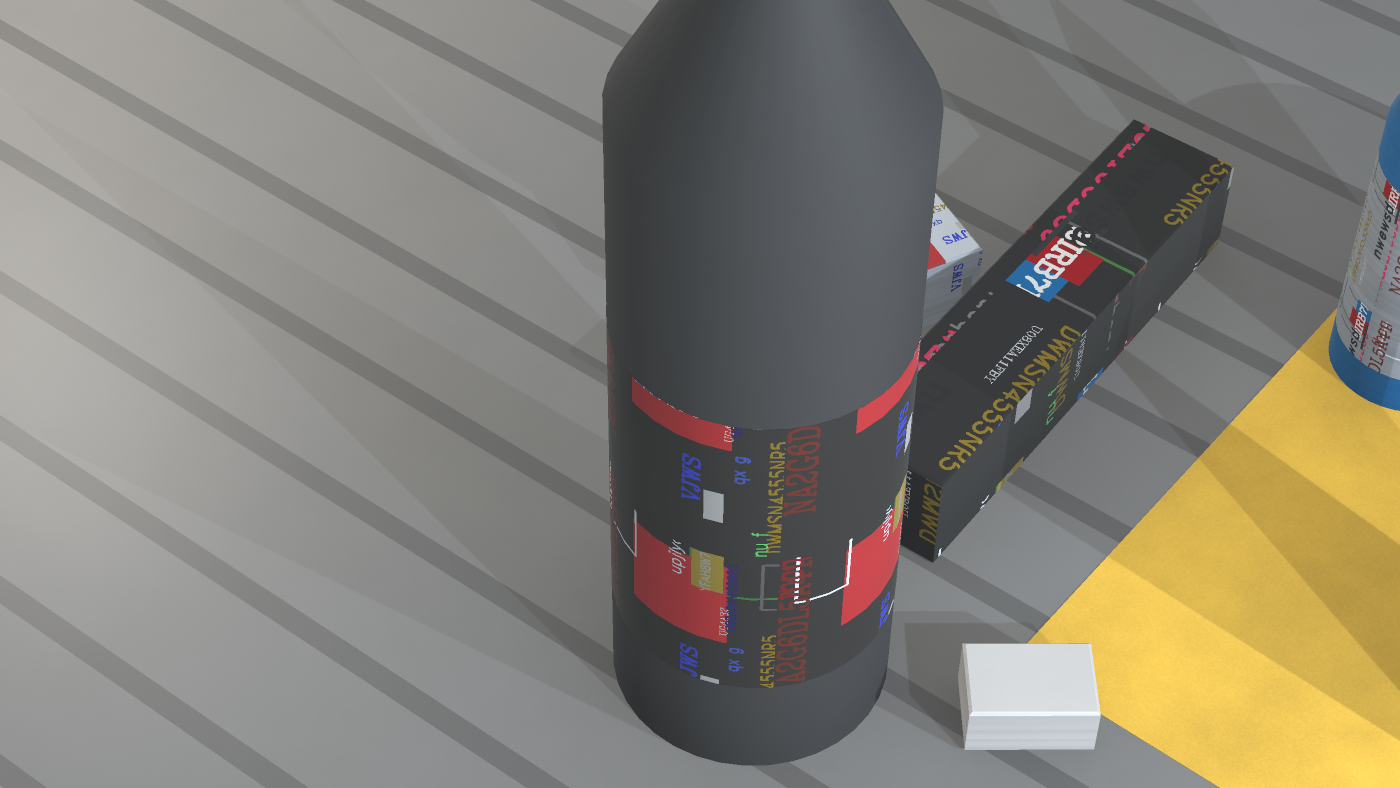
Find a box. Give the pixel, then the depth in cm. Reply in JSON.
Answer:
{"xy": [1053, 321], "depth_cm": 92.1}

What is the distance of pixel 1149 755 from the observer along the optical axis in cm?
84.9

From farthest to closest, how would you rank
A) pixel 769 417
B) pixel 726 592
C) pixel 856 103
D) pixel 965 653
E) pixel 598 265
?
pixel 598 265 > pixel 965 653 > pixel 726 592 > pixel 769 417 > pixel 856 103

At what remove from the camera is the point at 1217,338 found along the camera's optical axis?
972 mm

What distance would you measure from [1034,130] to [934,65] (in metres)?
0.052

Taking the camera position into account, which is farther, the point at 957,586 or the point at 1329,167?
the point at 1329,167

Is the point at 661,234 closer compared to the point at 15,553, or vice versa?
the point at 661,234

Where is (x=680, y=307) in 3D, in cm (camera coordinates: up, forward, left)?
(2.2, 70.7, 0.5)

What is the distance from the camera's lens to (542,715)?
0.857m

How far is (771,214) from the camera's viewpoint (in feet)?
2.212

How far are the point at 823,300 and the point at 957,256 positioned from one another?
0.868 feet

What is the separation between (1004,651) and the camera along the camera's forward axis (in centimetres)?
85.1

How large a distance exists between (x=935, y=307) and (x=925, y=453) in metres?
0.102

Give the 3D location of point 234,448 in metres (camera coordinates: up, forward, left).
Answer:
(-0.019, 0.932, 0.159)

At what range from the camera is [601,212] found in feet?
3.323

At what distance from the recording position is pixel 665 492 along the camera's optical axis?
765mm

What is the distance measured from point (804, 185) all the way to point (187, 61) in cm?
46.3

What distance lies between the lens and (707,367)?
718 mm
